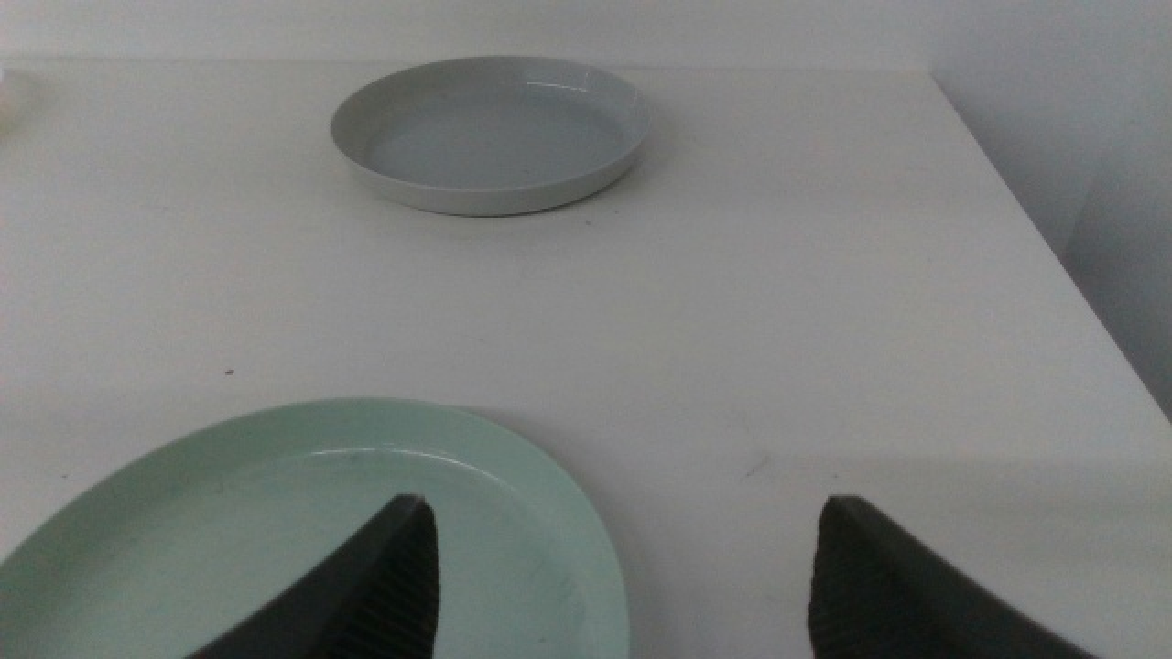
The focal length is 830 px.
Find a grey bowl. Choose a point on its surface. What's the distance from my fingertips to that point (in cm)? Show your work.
Where the fingertips would meet: pixel (624, 556), depth ≈ 11.9 cm
Grey bowl: pixel (489, 134), depth ≈ 51.7 cm
Ahead = object depth − fingertip depth = 51.7 − 11.9 = 39.8 cm
Right of the fingertips ≈ -6.0 cm
Down from the fingertips ≈ -15.6 cm
Straight-line distance = √(ahead² + right² + down²) = √(39.8² + (-6.0)² + (-15.6)²) = 43.2 cm
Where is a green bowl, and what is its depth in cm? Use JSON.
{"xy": [275, 531], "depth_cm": 27.2}
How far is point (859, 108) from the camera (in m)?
0.540
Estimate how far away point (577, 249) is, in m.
0.409
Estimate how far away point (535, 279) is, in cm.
38.9
